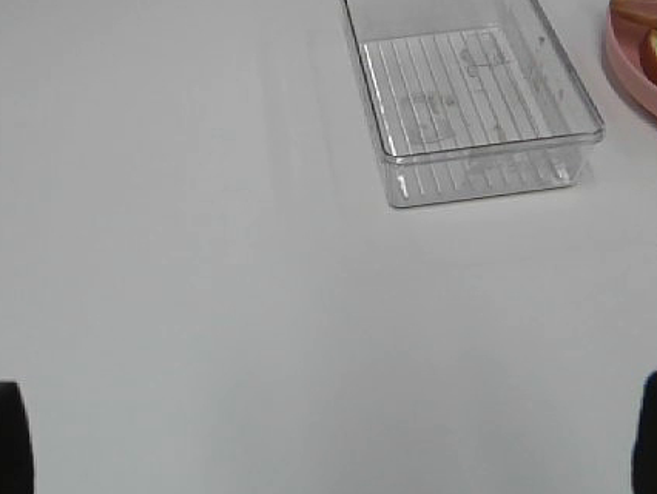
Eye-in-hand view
(1) Please tell me the depth of the point at (x=503, y=179) as seen from the camera. I need it in inches.
Solution: Estimated at 18.5in.
(2) Please tell me the depth of the point at (x=409, y=74) as seen from the camera. I need it in inches.
Solution: Estimated at 21.9in.
(3) Please tell me the depth of the point at (x=548, y=479) as seen from the camera. I need it in inches.
Solution: Estimated at 14.3in.
(4) Please tell me the depth of the point at (x=239, y=362) as seen from the camera. I need it in inches.
Solution: Estimated at 16.1in.
(5) Please tell me the depth of the point at (x=643, y=153) as seen from the camera. I need it in inches.
Solution: Estimated at 19.6in.
(6) Please tell me the depth of the point at (x=91, y=176) as seen from the camera. I need it in inches.
Solution: Estimated at 19.7in.
